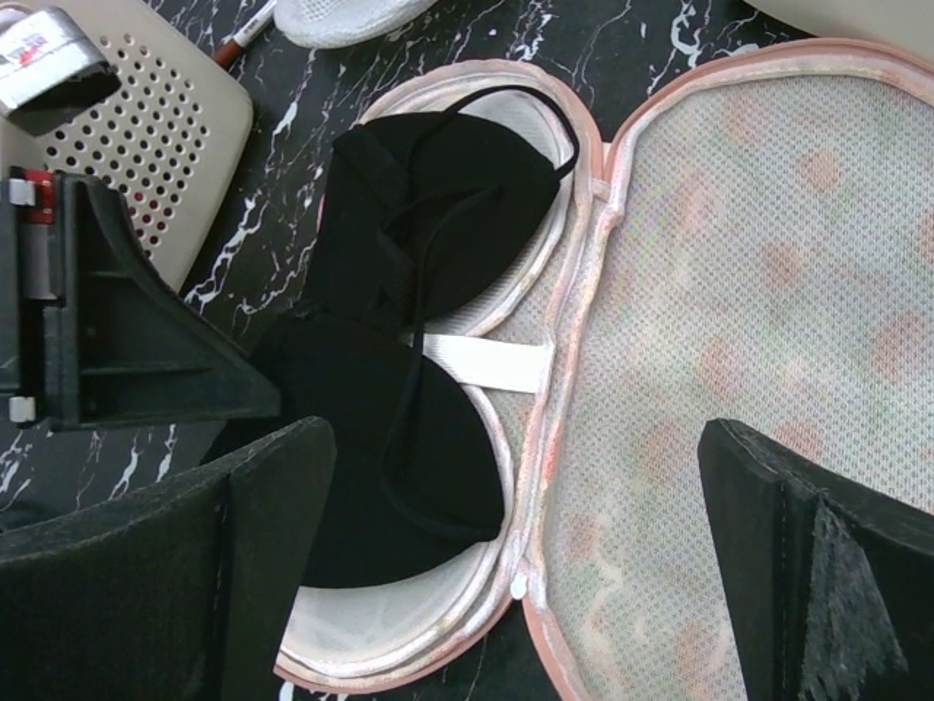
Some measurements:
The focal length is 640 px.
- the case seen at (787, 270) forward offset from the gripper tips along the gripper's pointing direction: 11.9 centimetres
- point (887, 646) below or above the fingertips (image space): below
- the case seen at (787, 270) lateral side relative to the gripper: right
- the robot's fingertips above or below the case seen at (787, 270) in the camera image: below
